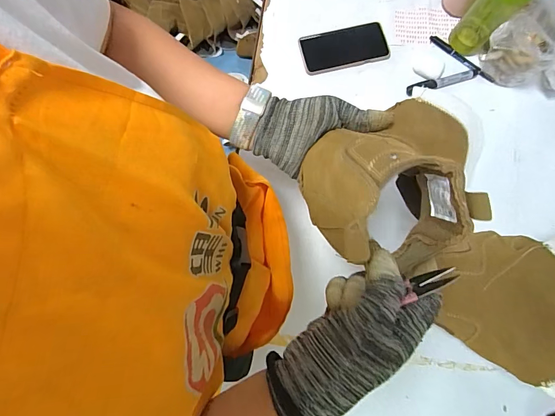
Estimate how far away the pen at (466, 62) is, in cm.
68.1
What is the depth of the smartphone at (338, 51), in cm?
67.8
